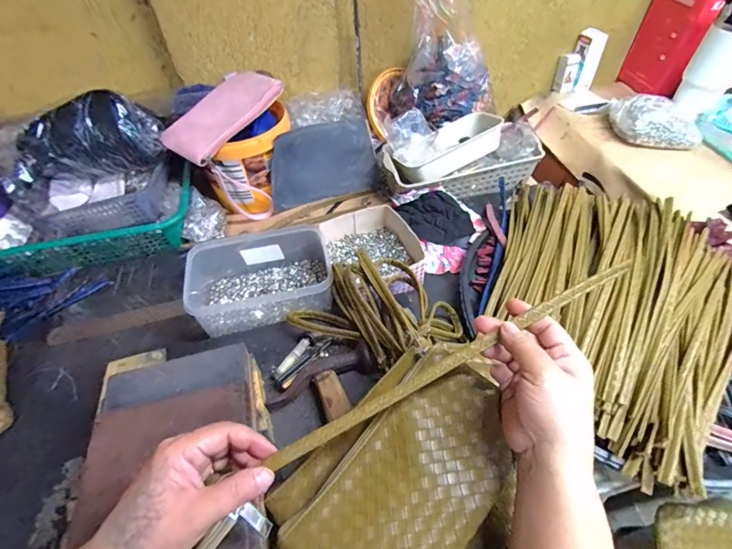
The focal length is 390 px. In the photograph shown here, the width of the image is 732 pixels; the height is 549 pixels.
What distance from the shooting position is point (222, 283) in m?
0.597

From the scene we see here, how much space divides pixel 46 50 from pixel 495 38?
0.905 metres

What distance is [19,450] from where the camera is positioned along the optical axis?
456 mm

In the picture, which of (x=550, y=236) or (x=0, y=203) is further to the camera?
(x=0, y=203)

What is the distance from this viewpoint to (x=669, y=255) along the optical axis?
0.495 metres

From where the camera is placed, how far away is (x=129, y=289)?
617mm

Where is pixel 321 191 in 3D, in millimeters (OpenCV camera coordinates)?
(-88, -166, 768)

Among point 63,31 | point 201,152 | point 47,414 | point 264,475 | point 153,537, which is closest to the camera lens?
point 153,537

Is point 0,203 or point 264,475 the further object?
point 0,203

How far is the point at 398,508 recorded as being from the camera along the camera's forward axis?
29.6cm

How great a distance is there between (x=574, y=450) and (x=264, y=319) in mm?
417

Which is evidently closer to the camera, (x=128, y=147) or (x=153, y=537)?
(x=153, y=537)

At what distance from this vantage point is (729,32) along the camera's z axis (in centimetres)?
70.9

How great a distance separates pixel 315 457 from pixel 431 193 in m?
0.477

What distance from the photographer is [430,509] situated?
0.293 m

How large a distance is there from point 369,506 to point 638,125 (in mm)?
837

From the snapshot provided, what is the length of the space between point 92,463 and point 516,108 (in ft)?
3.431

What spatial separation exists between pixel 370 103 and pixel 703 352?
680 mm

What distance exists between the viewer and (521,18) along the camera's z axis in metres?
0.817

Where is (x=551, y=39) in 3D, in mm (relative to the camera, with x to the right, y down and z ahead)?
(415, -526, 862)

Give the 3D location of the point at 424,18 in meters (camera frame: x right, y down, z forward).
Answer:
(0.108, -0.471, 0.709)

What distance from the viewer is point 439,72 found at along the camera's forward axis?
28.90 inches

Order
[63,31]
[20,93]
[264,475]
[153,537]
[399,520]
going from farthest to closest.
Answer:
[20,93], [63,31], [399,520], [264,475], [153,537]
